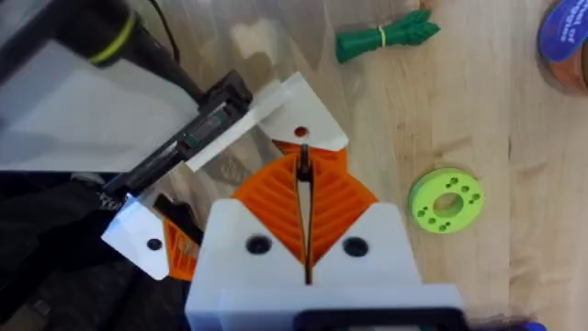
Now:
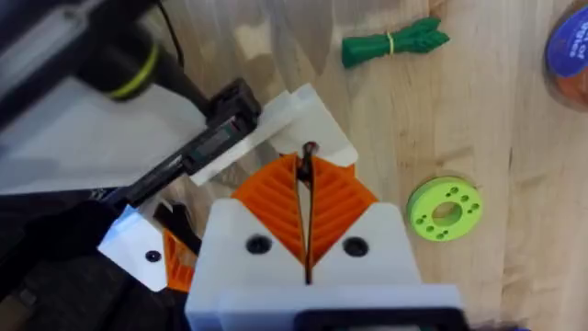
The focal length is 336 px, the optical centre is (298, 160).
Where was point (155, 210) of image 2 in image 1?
[155, 199]
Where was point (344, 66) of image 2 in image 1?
[339, 61]
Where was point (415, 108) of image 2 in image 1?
[411, 101]
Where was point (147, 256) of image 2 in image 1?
[148, 244]
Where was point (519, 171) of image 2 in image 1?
[519, 160]
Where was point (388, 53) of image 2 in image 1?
[380, 46]
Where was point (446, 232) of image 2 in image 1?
[448, 223]
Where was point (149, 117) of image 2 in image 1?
[141, 100]
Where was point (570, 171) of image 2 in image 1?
[571, 158]
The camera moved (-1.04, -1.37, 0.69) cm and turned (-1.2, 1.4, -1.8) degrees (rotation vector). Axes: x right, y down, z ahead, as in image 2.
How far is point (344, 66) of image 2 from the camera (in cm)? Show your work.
Match in image 1: (339, 61)
Lens distortion: small
Corrected for the turn = (339, 61) rotated by (1.2, -1.4, 1.8) degrees = (334, 55)
Disparity in y = 55 - 66 = -11 px
Pixels from centre = 55 - 160 = -105 px
Depth = (focal length × move down - pixels from centre × move ahead) / disparity = (336 × (-1.37) - (-105) × 0.69) / (-11) = (-460.32 - (-72.45)) / (-11) = -387.87 / (-11) = 35.3 cm
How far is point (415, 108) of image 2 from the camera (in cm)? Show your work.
Match in image 1: (411, 101)
Lens distortion: small
Corrected for the turn = (411, 101) rotated by (1.2, -1.4, 1.8) degrees = (404, 98)
Disparity in x = 404 - 415 = -11 px
Pixels from centre = 404 - 298 = 106 px
Depth = (focal length × move right - pixels from centre × move ahead) / disparity = (336 × (-1.04) - 106 × 0.69) / (-11) = (-349.44 - 73.14) / (-11) = -422.58 / (-11) = 38.4 cm
